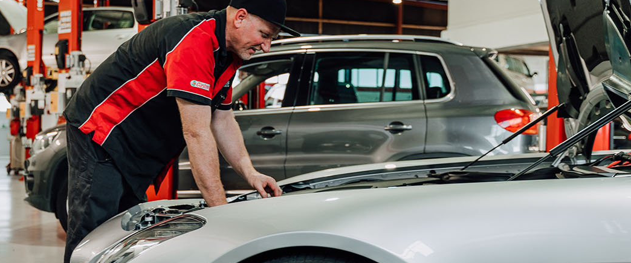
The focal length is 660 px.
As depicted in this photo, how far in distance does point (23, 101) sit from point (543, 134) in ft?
29.4

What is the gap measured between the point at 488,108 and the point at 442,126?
28cm

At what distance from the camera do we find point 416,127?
398 cm

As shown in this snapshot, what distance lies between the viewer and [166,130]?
224 cm

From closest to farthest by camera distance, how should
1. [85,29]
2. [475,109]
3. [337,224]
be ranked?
[337,224]
[475,109]
[85,29]

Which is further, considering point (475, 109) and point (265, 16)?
point (475, 109)

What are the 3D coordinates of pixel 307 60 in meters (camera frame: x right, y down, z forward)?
(-0.05, -0.44, 4.14)

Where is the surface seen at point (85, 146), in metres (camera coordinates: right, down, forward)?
(-0.78, 0.05, 2.17)

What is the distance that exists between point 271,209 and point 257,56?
2.72 metres

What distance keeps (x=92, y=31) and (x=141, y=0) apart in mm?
5739

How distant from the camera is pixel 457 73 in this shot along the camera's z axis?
403 cm

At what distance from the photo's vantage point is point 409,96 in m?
4.07

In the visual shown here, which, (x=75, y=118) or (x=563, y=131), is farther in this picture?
(x=563, y=131)

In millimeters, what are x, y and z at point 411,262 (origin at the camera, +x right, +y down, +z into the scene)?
(196, 269, 1362)

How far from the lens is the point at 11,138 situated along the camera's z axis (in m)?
12.9

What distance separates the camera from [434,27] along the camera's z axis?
21.0 meters

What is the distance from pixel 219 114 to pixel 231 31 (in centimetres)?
38

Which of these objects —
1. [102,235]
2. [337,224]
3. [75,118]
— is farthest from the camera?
[75,118]

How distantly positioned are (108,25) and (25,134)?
136 inches

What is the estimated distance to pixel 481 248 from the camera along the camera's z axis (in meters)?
1.36

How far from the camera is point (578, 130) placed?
219 centimetres

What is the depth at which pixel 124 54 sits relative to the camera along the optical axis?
2174mm

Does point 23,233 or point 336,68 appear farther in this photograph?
point 23,233
